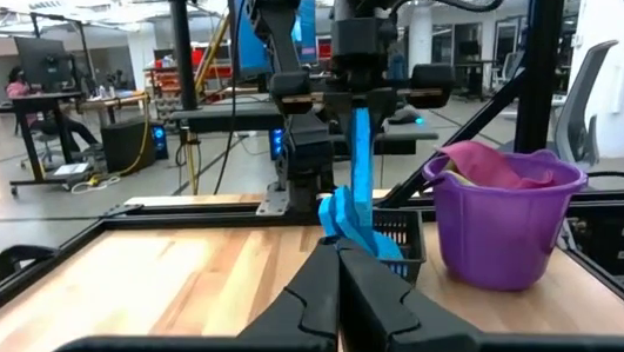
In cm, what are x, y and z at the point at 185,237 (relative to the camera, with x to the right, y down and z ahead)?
(-21.3, 10.2, 62.9)

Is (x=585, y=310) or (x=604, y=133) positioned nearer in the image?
(x=585, y=310)

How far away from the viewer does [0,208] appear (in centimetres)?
332.6

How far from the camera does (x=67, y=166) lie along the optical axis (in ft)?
13.292

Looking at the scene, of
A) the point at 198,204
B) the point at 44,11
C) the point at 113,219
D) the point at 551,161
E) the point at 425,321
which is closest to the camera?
the point at 425,321

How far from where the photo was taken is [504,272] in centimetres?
42.0

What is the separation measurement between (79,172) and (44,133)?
64.3 centimetres

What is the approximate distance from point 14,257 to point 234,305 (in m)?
0.346

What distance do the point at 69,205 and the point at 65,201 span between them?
0.401 feet

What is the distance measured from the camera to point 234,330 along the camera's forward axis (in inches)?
15.54

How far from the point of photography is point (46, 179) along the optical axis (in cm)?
378.0

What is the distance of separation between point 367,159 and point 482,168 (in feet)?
0.578

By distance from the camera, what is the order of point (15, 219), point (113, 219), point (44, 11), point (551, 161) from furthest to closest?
1. point (44, 11)
2. point (15, 219)
3. point (113, 219)
4. point (551, 161)

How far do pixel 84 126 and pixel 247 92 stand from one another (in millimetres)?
3820

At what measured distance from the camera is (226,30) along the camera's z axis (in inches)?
47.45

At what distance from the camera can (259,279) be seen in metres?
0.490

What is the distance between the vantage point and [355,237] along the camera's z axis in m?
0.429

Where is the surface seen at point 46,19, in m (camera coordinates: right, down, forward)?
(-3.302, -1.944, 4.653)

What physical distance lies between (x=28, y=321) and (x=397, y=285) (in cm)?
51.0

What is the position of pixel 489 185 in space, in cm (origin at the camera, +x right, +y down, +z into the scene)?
(21.3, 1.2, 46.3)

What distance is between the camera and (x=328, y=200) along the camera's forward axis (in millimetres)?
454

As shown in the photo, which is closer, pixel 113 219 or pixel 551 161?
pixel 551 161

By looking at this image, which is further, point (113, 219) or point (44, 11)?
point (44, 11)
